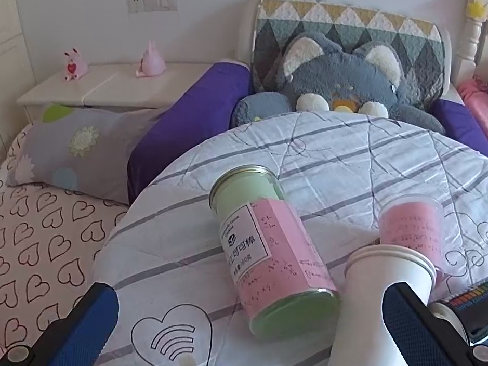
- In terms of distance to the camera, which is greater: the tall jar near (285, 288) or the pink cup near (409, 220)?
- The pink cup is further.
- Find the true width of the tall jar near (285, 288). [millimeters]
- Just about 61 mm.
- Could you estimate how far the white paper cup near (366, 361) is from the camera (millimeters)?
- It's about 164 mm away.
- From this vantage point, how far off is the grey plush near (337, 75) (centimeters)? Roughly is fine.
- Maybe 87 cm.
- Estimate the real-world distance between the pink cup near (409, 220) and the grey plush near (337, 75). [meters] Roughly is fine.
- Around 0.73 m.
